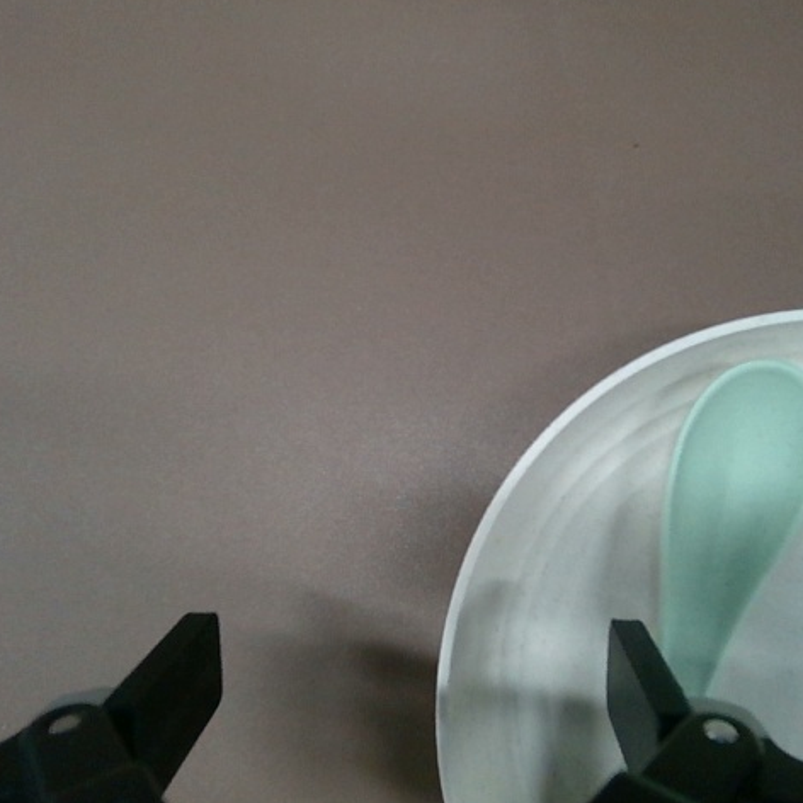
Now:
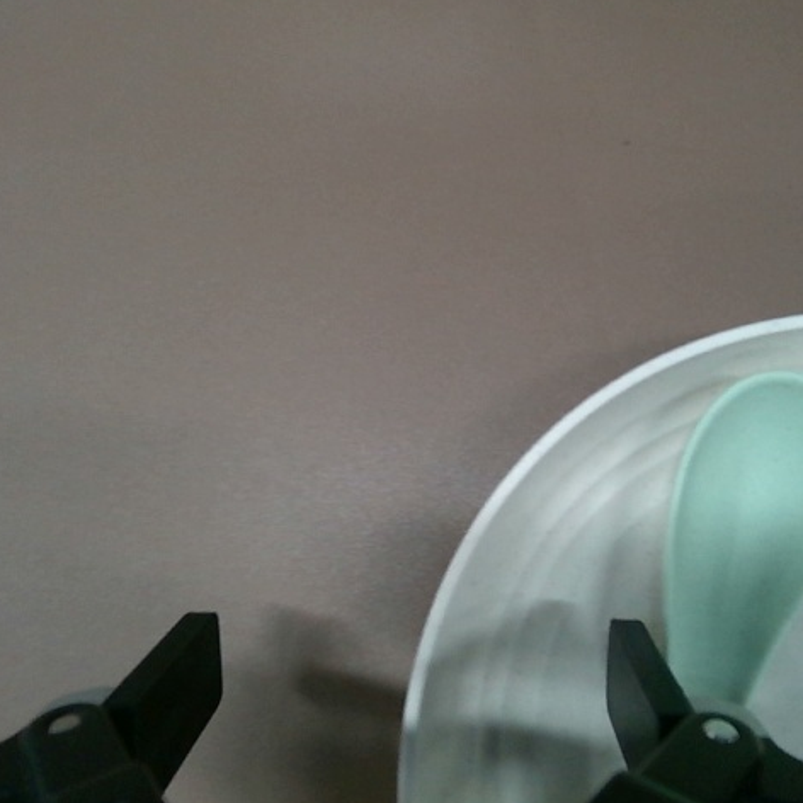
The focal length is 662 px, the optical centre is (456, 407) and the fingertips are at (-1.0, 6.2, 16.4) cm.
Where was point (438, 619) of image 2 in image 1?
[467, 573]
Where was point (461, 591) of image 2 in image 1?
[486, 551]
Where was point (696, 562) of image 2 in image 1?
[689, 524]
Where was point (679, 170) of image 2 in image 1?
[684, 172]
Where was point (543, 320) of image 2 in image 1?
[558, 308]
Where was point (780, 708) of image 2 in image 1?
[756, 647]
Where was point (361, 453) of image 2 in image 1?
[396, 427]
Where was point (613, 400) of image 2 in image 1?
[620, 385]
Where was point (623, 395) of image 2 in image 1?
[629, 380]
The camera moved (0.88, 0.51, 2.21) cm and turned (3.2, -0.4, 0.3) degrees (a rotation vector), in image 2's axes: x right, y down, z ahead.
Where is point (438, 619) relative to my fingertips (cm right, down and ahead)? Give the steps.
In image 1: (467, 573)
Lens distortion: small
Without the rotation = (467, 573) rotated by (-3.2, 0.4, -0.3) degrees = (473, 613)
Disparity in x = 473 - 438 = 35 px
Pixels from centre = 473 - 456 = 17 px
Depth = (focal length · move right - pixels from centre · move ahead) / disparity = (662 · 0.88 - 17 · 2.21) / 35 = (582.56 - 37.57) / 35 = 544.99 / 35 = 15.6 cm
Right of the camera = (x - centre x) · depth / focal length = (438 - 456) · 15.6 / 662 = -0.4 cm
Down from the camera = (y - centre y) · depth / focal length = (619 - 407) · 15.6 / 662 = 5.0 cm
From the fingertips = (right, down, depth) - fingertips = (-0.4, 5.0, 15.6) - (-1.0, 6.2, 16.4) = (0.6, -1.2, -0.8) cm
If I closed now, would that point be between the fingertips? maybe
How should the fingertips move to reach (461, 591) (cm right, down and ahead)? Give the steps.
In image 1: (486, 551)
Lens distortion: small
Without the rotation = (486, 551) rotated by (-3.2, 0.4, -0.3) degrees = (492, 590)
Disparity in x = 492 - 461 = 31 px
Pixels from centre = 492 - 456 = 36 px
Depth = (focal length · move right - pixels from centre · move ahead) / disparity = (662 · 0.88 - 36 · 2.21) / 31 = (582.56 - 79.56) / 31 = 503 / 31 = 16.2 cm
Right of the camera = (x - centre x) · depth / focal length = (461 - 456) · 16.2 / 662 = 0.1 cm
Down from the camera = (y - centre y) · depth / focal length = (591 - 407) · 16.2 / 662 = 4.5 cm
From the fingertips = (right, down, depth) - fingertips = (0.1, 4.5, 16.2) - (-1.0, 6.2, 16.4) = (1.1, -1.7, -0.2) cm
If I closed now, would that point be between the fingertips? maybe
